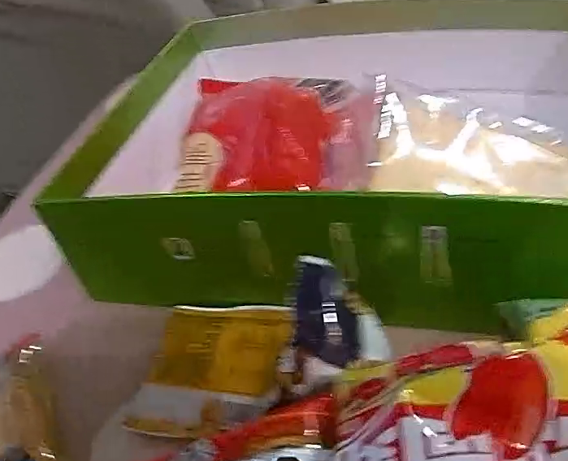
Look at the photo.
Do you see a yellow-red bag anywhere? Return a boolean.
true

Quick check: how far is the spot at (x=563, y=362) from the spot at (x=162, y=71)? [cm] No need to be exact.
About 31 centimeters apart.

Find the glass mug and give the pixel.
I don't see a glass mug.

